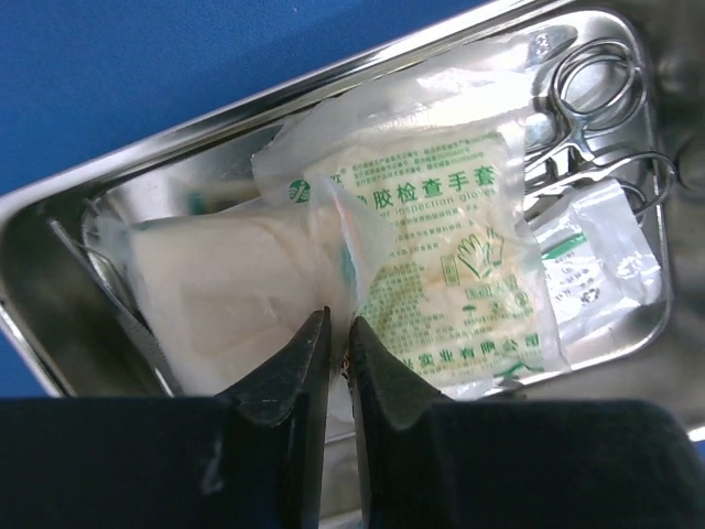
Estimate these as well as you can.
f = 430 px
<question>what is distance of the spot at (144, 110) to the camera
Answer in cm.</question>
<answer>The spot at (144, 110) lies at roughly 15.5 cm from the camera.</answer>
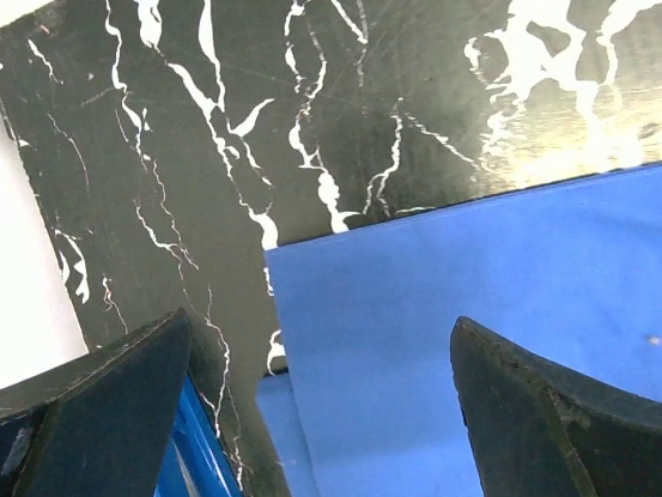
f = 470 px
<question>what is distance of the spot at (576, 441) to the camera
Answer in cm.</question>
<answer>The spot at (576, 441) lies at roughly 7.3 cm from the camera.</answer>
